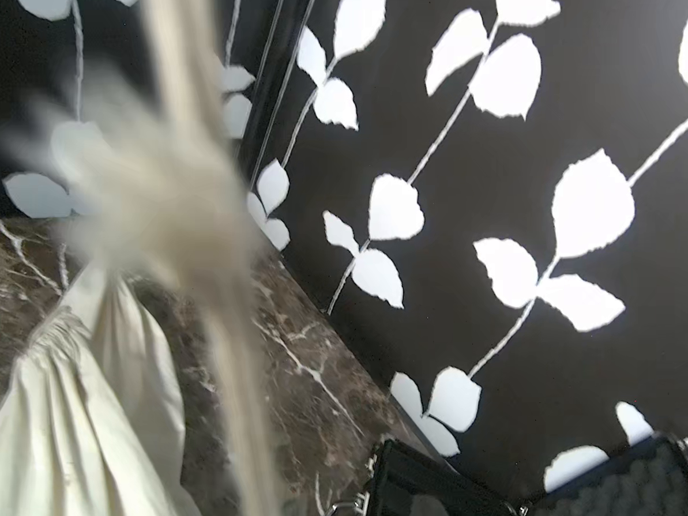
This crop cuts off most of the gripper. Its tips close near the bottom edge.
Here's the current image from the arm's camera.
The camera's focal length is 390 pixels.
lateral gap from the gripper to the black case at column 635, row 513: Right by 11.0 in.
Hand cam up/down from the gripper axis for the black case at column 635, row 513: Down.
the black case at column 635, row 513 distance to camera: 15.3 in.
